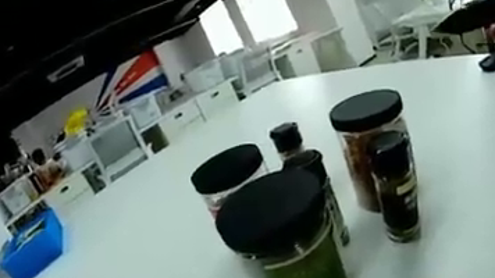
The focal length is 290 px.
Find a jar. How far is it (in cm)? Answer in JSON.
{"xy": [274, 223], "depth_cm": 18.7}
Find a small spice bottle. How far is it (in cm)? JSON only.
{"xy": [395, 181], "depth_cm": 23.4}
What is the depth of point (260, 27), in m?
5.560
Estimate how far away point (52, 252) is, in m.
0.622
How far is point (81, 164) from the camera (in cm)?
213.9
